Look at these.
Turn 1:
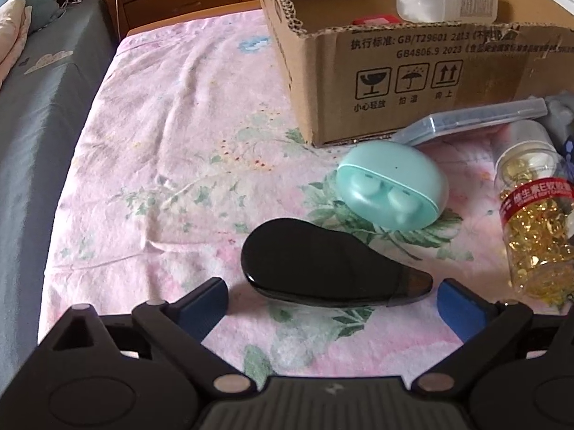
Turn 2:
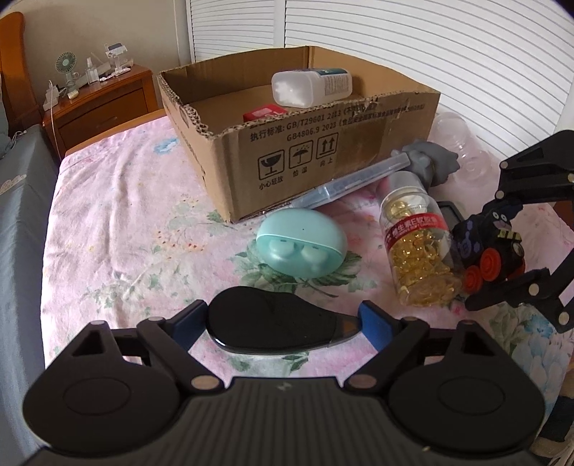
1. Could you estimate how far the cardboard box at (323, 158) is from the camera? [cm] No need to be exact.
~20 cm
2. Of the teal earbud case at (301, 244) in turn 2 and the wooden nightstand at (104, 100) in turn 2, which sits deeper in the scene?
the wooden nightstand
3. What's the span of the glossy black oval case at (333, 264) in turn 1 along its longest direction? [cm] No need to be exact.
~9 cm
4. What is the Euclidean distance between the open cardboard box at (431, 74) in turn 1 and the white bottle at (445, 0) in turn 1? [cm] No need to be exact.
~13 cm
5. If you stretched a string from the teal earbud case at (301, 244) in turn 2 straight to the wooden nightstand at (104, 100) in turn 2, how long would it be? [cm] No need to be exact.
~103 cm
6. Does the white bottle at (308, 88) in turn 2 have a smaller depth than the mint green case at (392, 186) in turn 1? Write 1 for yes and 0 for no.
0
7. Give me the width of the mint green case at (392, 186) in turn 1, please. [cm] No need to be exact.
~6 cm
